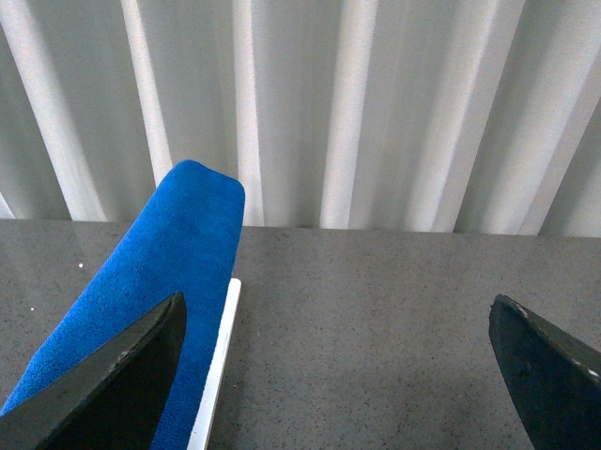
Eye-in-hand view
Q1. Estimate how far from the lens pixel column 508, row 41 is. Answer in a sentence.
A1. Pixel column 508, row 41 sits 0.501 m from the camera.

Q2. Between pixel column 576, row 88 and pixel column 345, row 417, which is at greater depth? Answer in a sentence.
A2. Of the two, pixel column 576, row 88 and pixel column 345, row 417, the farther is pixel column 576, row 88.

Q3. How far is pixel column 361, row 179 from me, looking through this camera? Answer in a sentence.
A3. Measured from the camera, pixel column 361, row 179 is 0.621 m away.

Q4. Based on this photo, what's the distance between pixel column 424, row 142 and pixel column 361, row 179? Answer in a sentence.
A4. In the real scene, pixel column 424, row 142 and pixel column 361, row 179 are separated by 0.121 m, point to point.

